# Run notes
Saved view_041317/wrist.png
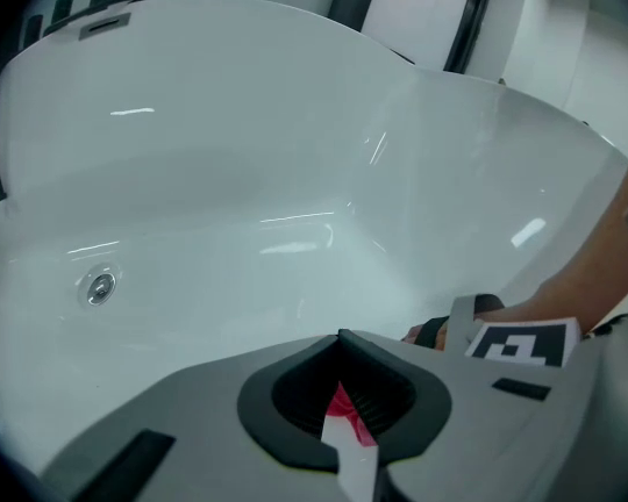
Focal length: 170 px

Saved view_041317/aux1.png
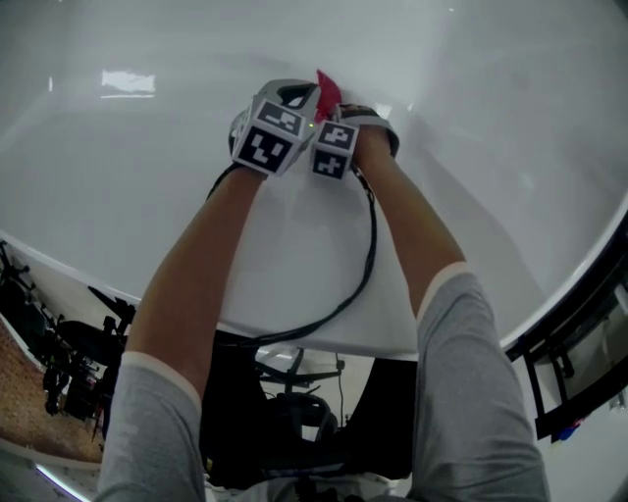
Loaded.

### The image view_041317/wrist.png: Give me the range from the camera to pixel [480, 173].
roughly 21.7 centimeters

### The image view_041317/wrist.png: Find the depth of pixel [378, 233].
roughly 36.6 centimeters

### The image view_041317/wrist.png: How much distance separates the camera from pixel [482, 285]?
roughly 22.4 centimeters

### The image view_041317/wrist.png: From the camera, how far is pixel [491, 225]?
roughly 21.0 centimeters

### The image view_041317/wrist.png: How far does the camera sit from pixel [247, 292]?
roughly 28.8 centimeters

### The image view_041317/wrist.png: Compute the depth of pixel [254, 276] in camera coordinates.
roughly 30.6 centimeters

